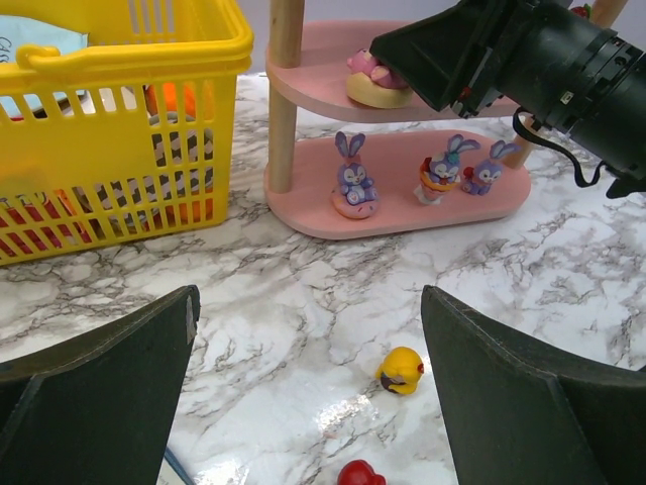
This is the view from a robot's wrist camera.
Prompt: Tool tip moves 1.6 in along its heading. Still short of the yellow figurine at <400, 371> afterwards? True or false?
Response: true

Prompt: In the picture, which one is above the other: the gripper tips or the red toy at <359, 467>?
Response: the gripper tips

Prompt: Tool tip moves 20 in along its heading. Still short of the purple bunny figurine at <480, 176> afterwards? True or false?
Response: false

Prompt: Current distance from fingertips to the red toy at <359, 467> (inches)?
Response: 9

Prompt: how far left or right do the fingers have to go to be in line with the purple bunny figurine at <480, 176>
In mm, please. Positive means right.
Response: 211

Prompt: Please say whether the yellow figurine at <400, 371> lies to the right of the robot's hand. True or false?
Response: true

